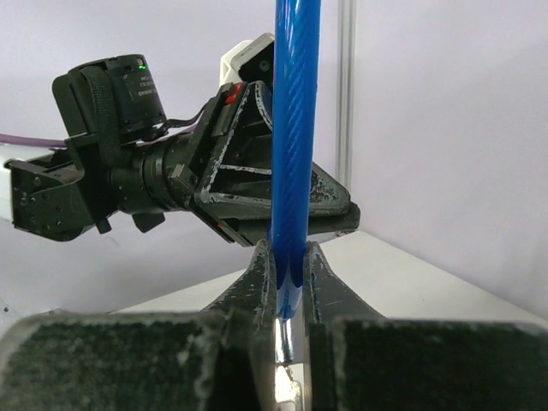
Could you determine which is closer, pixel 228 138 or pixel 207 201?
pixel 207 201

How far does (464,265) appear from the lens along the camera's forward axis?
774mm

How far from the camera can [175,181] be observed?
211 millimetres

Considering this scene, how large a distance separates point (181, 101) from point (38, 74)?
24.3 cm

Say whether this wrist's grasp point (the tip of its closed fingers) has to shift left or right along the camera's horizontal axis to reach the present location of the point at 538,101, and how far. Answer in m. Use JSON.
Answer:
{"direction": "right", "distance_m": 0.434}

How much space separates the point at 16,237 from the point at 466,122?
2.868 feet

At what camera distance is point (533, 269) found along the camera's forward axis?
2.134 feet

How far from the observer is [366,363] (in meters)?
0.03

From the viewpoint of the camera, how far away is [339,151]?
102.0 centimetres

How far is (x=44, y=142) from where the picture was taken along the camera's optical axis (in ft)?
1.06

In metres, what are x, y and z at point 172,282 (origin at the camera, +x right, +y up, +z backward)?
(-0.236, -0.179, -0.874)

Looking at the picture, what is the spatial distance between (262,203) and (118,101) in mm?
139

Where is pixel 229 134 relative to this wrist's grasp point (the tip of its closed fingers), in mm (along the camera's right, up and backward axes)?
(-34, 61, -79)

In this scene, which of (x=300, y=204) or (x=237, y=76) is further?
(x=237, y=76)

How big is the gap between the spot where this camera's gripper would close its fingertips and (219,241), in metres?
0.77

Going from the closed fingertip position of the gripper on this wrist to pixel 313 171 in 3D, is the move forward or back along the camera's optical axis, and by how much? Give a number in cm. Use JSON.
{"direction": "forward", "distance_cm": 4.6}

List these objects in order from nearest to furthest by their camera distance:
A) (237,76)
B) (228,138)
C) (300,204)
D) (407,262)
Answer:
(300,204), (228,138), (237,76), (407,262)

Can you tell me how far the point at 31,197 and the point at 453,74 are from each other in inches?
28.51

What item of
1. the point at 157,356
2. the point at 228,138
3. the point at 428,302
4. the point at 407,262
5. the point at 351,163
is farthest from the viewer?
the point at 351,163

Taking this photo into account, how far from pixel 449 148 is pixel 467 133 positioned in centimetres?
5.2

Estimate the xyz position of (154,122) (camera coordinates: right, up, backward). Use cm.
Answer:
(-8.8, 6.1, -27.6)

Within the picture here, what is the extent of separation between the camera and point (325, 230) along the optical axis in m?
0.20

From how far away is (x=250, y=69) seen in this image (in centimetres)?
27.5

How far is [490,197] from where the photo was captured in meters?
0.69

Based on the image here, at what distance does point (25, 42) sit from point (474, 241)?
2.922 ft

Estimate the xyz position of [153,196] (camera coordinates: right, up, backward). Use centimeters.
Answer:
(-8.6, 0.7, -27.0)

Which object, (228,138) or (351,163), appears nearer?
(228,138)
